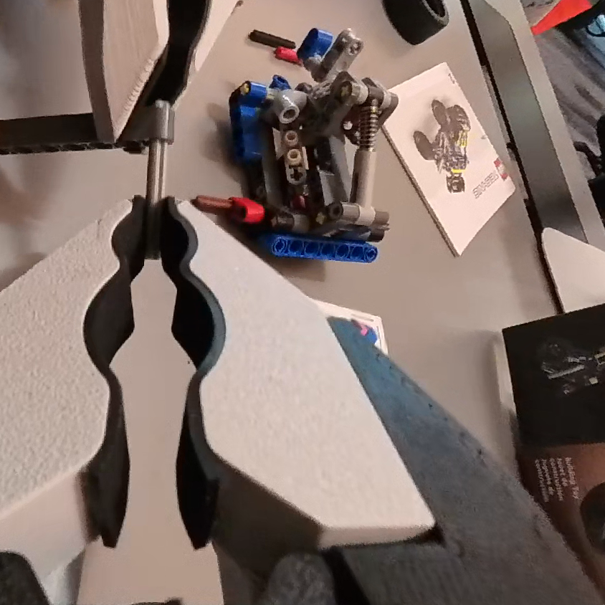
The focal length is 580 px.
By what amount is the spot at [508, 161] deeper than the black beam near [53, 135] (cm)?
34.9
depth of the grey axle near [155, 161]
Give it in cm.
13.4
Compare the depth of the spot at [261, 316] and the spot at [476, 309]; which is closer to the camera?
spot at [261, 316]
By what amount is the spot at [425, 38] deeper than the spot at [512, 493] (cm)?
34.3
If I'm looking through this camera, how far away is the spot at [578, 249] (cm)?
53.0
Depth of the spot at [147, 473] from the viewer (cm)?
16.5
